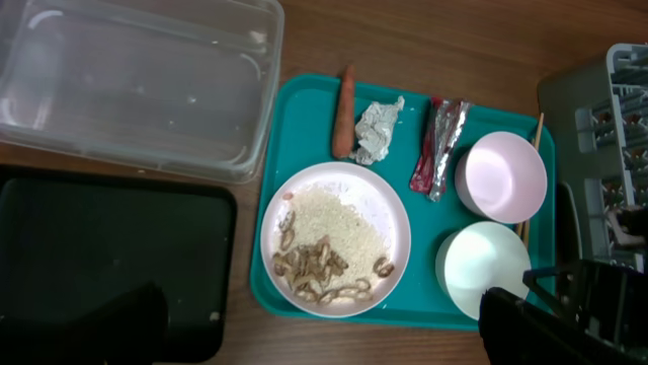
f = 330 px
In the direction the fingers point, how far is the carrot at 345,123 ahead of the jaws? Still 33.2 centimetres.
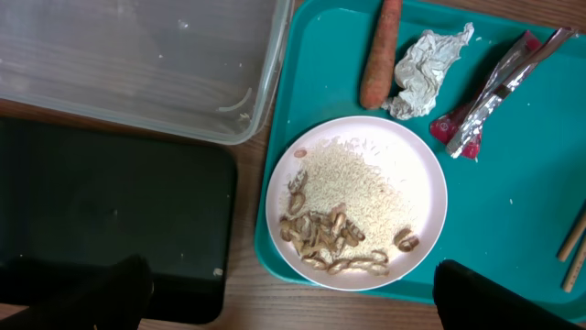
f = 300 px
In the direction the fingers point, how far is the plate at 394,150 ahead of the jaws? Still 21.2 centimetres.
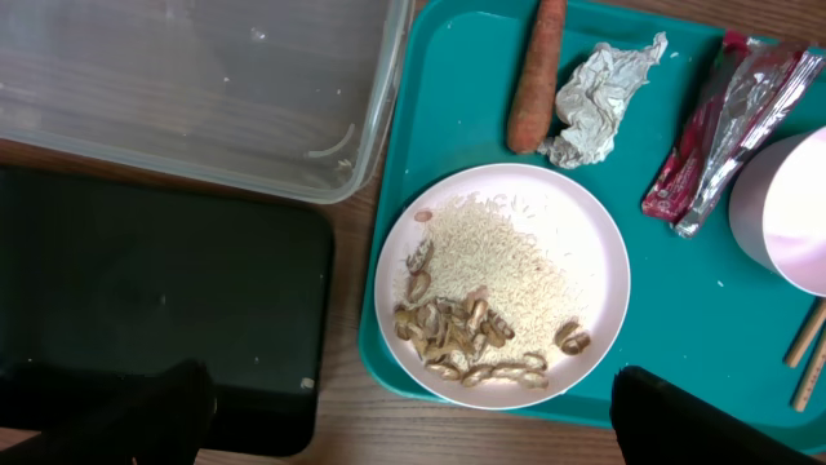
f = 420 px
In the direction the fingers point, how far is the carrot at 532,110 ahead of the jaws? Still 21.2 centimetres.
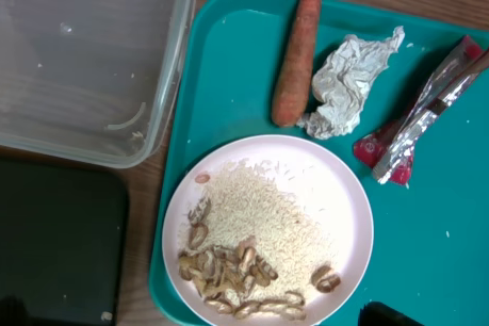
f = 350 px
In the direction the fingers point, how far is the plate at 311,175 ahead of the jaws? Still 21.2 centimetres.
